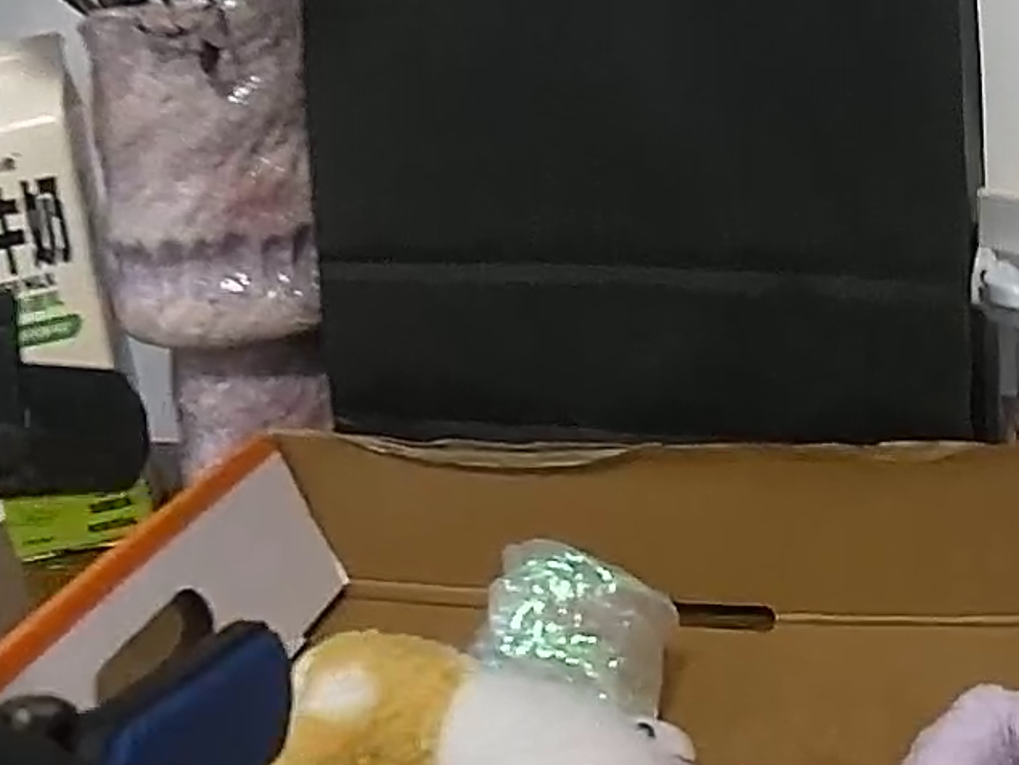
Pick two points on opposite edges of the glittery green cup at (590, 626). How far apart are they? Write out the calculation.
Physical size ≈ 5.6 cm
Edge pixels: (490, 591), (665, 653)
Size in pixels = √((665 - 490)² + (653 - 591)²) = 186 px
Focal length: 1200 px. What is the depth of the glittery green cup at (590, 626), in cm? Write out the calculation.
Distance from the camera = focal length · physical size / size in pixels = 1200 · 5.6 / 186 = 36.1 cm
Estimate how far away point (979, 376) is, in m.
0.401
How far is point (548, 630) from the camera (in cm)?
33.7
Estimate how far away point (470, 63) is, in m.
0.426
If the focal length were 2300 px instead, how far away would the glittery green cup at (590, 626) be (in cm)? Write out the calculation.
Distance from the camera = focal length · physical size / size in pixels = 2300 · 5.6 / 186 = 69.2 cm
